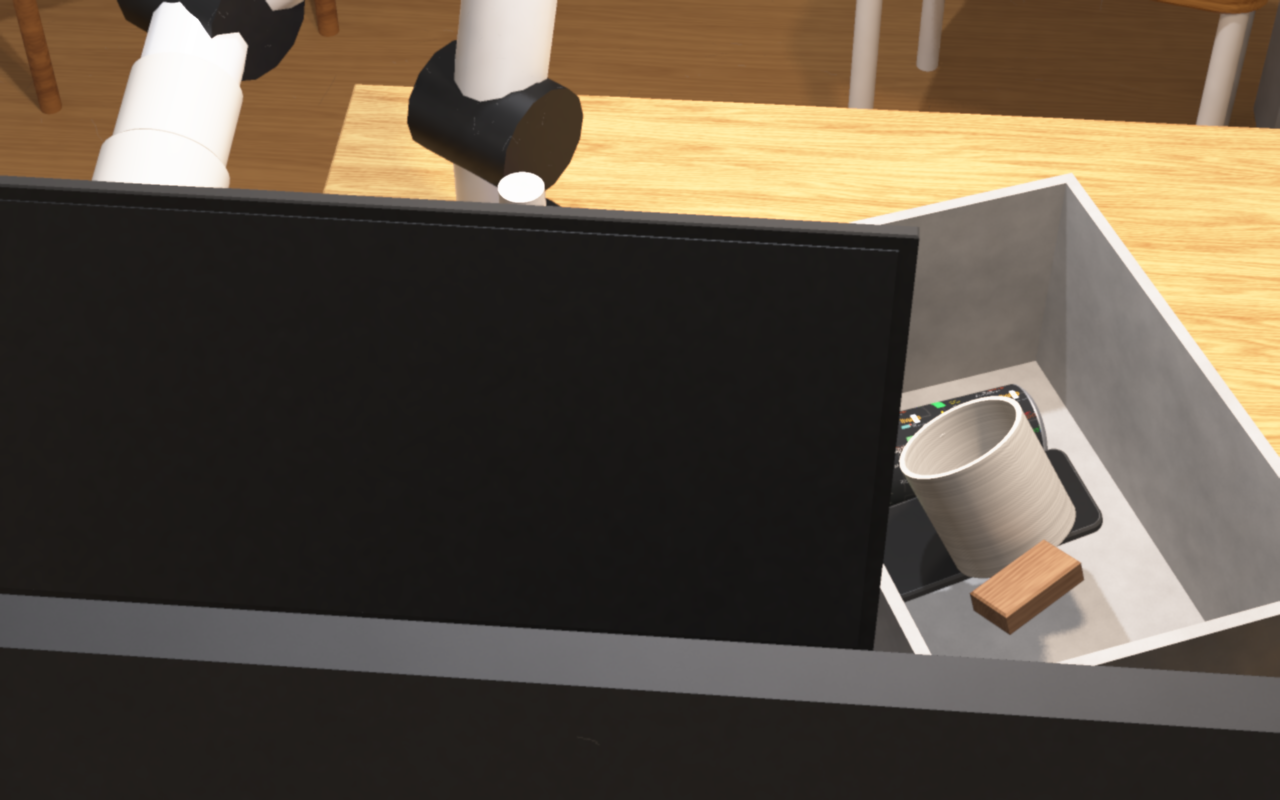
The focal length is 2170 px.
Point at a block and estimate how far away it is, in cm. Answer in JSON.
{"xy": [1027, 587], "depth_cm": 125.0}
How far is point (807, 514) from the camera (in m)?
1.124
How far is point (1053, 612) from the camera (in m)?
1.407
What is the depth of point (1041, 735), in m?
0.634
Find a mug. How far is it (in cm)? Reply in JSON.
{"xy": [988, 490], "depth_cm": 126.7}
